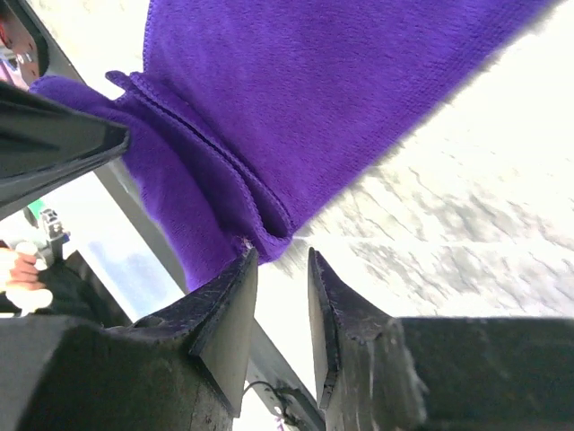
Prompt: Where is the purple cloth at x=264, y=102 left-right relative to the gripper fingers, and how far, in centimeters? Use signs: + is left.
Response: 1.1

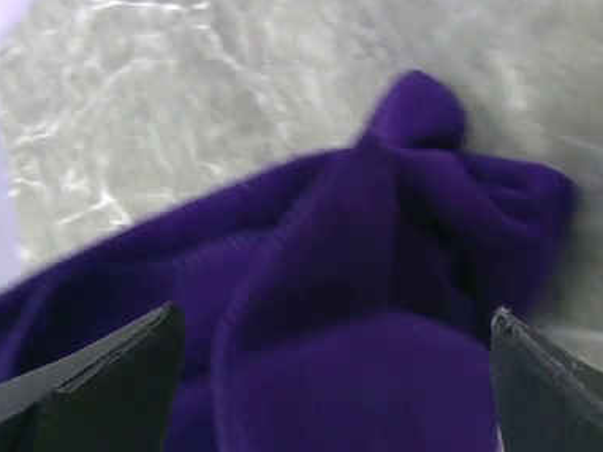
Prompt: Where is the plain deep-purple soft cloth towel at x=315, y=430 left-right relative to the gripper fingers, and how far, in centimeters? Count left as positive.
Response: 0.6

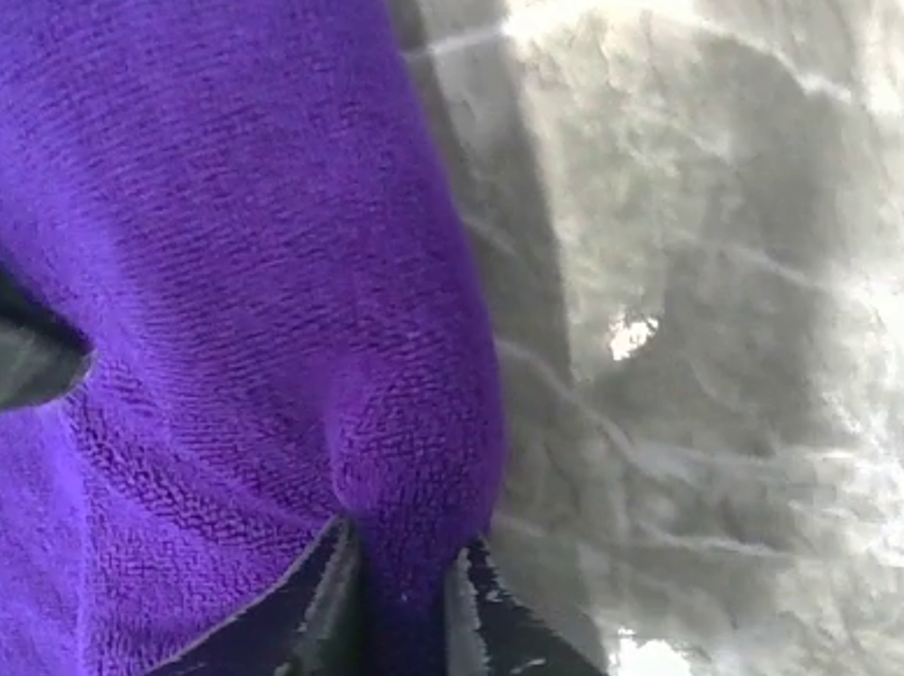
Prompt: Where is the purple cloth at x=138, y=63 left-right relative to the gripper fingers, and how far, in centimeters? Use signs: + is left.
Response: 3.7

